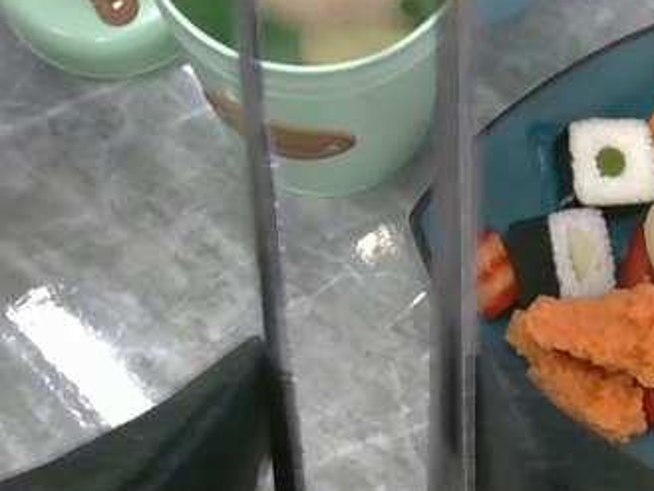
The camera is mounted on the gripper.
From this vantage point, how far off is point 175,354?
Point 175,354 sits 0.366 metres from the camera.
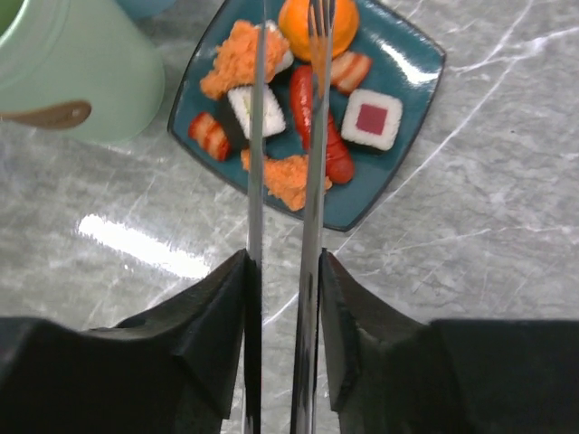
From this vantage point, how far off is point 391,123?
Point 391,123 sits 0.271 metres from the camera.
